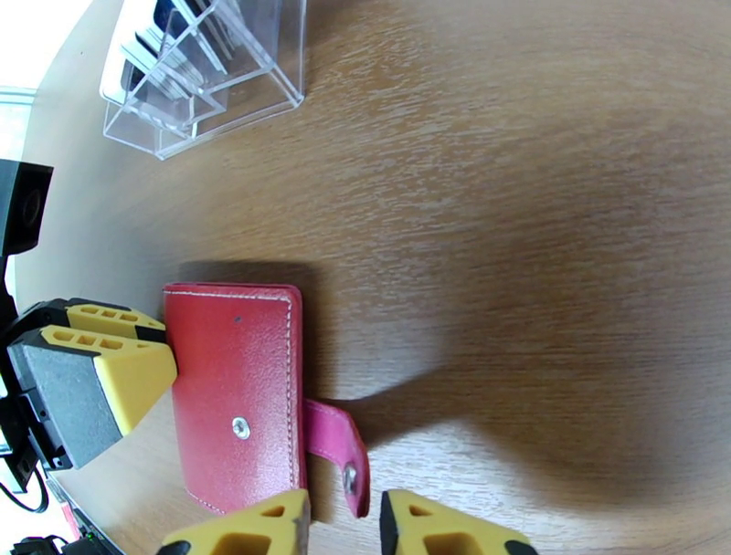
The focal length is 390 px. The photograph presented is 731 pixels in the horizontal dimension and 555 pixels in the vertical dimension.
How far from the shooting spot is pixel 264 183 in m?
0.142

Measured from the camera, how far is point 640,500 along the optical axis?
84mm

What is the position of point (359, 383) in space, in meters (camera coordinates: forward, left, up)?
(0.130, 0.000, -0.028)

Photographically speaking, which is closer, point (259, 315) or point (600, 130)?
point (600, 130)

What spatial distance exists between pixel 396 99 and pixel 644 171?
0.270 ft

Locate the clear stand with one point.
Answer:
[228, 92]

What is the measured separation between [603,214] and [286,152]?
0.111m

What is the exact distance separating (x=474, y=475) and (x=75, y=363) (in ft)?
0.487

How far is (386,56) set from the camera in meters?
0.113

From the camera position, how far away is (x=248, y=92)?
143 mm

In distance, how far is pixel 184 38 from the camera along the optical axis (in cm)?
8.4

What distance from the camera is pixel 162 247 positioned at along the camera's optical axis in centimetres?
18.0

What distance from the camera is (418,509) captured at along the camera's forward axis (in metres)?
0.076

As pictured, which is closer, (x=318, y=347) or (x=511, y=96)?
(x=511, y=96)

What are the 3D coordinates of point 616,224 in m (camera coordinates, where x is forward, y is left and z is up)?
(0.086, -0.071, 0.021)

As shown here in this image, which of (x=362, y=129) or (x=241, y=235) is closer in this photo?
(x=362, y=129)

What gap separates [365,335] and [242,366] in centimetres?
4.7

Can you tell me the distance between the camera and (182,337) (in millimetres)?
151
